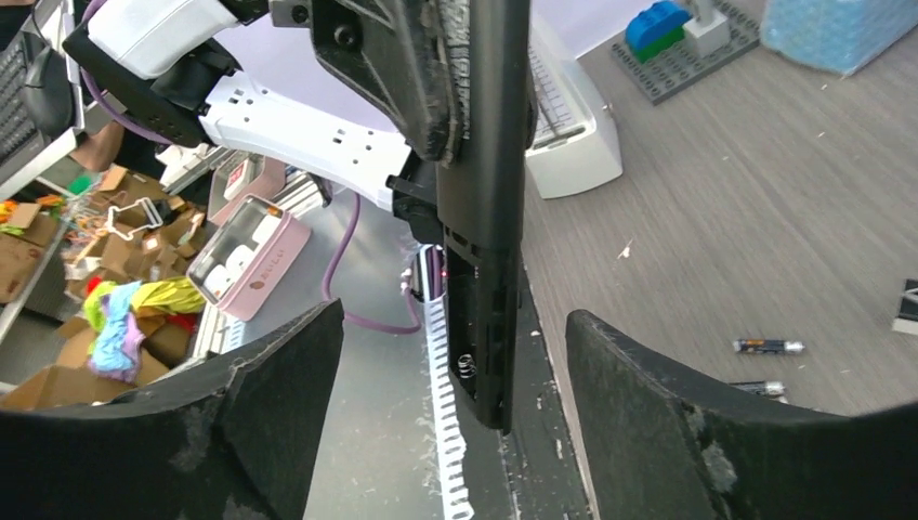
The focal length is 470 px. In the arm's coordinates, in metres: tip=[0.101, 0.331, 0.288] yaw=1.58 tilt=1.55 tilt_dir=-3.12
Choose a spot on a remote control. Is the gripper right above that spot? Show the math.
Remote control: pixel (484, 271)
Where the gripper would land: (452, 314)
Error right in the image: about 0.023 m
Error up in the image: about -0.006 m (measured parallel to the ground, though from here the point appears above the landing spot)
Image right, in the arm's axes = (cos(yaw), sin(yaw)) = (cos(1.58), sin(1.58)) = (-0.009, 1.000)
Image up, in the arm's axes = (-sin(yaw), cos(yaw)) = (-1.000, -0.009)
Move = error right * image right + error up * image up = 0.023 * (-0.009, 1.000) + (-0.006) * (-1.000, -0.009) = (0.006, 0.023) m
Goal = tip + move = (0.101, 0.331) + (0.006, 0.023) = (0.107, 0.354) m
Length of the move = sqrt(0.006^2 + 0.023^2) = 0.024 m
Lined up (within 0.02 m)? 0.024 >= 0.02, so no
